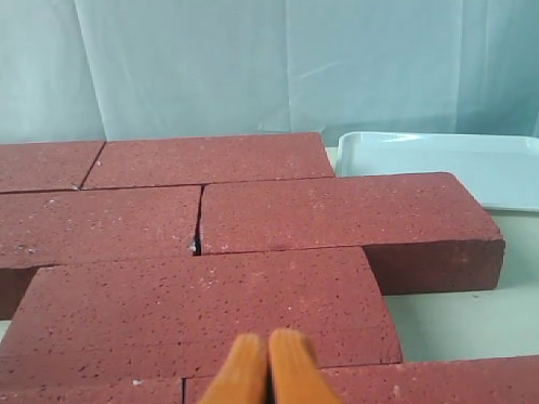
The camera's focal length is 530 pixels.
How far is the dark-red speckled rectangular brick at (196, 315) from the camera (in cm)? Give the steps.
True span ≈ 23.5 cm
Edge pixels: (8, 329), (384, 303)
Apparent span = √((384 − 8)² + (329 − 303)²) = 377 px
Depth = focal length × true span / apparent span = 530 × 23.5 / 377 = 33.0 cm
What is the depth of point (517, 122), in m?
0.724
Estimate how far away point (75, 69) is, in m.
0.688
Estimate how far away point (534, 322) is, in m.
0.400
